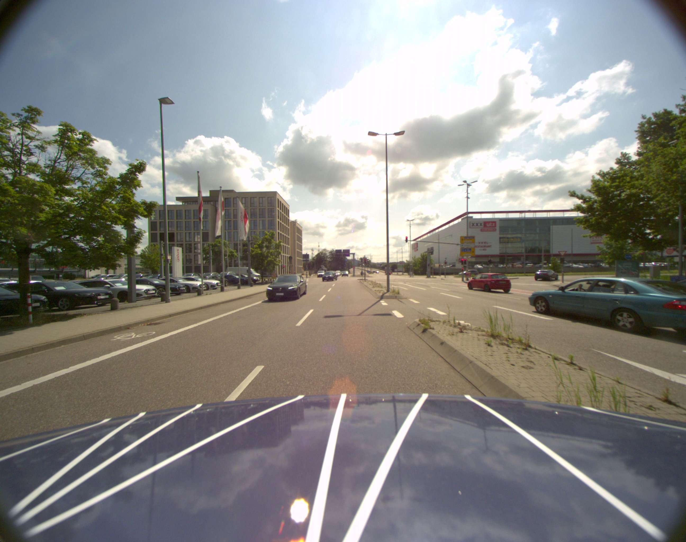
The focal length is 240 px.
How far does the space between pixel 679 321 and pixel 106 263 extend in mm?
16788

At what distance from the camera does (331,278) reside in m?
35.3

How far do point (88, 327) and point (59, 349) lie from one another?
2.25m

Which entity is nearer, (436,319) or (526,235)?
(436,319)

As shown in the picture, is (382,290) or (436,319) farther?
(382,290)

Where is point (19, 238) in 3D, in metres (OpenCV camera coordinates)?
(-9.55, -1.05, 7.08)

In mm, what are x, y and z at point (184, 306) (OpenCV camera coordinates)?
(-7960, 1612, 11990)

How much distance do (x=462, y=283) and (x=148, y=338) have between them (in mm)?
29198

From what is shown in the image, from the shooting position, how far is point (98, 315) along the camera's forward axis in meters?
9.41

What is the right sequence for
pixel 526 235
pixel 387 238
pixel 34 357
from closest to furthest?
pixel 34 357
pixel 387 238
pixel 526 235

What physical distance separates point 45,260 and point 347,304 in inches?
445

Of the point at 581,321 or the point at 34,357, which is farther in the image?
the point at 581,321

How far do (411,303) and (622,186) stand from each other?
2333 centimetres

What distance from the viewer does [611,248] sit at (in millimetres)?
63093

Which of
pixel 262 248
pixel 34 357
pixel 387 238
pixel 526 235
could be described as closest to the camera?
pixel 34 357

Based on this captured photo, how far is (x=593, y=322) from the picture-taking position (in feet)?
23.1

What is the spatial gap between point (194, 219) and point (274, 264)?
58.3m

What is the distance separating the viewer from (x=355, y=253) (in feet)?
195

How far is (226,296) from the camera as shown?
54.2 feet

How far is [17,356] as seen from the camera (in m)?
5.05

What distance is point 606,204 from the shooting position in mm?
21289

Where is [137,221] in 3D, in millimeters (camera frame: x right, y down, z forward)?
(-8821, -2205, 10277)

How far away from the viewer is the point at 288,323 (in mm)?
7931
